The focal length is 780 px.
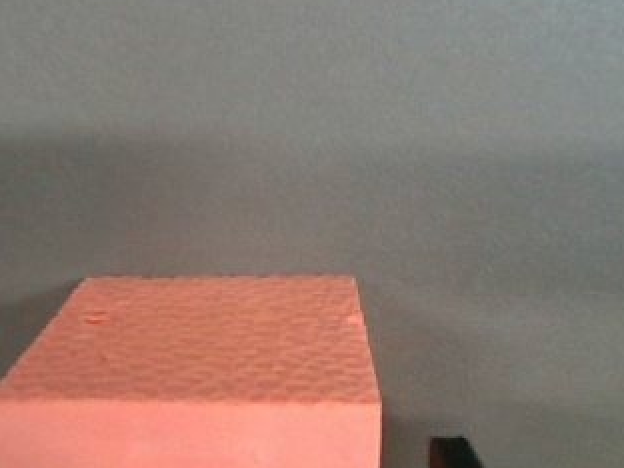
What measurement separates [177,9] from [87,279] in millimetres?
62

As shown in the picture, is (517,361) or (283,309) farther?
(517,361)

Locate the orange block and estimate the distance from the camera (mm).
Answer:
[189,387], 118 mm

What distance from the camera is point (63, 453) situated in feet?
0.38

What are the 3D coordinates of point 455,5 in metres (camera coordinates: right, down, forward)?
(0.030, -0.048, 0.159)

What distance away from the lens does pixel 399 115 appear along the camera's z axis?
164mm

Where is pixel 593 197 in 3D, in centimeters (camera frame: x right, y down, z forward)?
(6.0, -0.8, 17.0)

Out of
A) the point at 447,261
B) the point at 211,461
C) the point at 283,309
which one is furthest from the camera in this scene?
the point at 447,261

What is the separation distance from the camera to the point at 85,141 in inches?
6.44

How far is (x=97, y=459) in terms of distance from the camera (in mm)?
114

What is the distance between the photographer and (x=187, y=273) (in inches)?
6.74

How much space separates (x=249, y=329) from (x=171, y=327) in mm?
14

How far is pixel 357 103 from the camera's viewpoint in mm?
163

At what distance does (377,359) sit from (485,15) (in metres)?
0.08

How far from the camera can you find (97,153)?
0.539 feet

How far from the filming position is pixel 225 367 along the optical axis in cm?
12.5

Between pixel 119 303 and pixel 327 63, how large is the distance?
65 millimetres

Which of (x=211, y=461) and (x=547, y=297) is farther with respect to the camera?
(x=547, y=297)
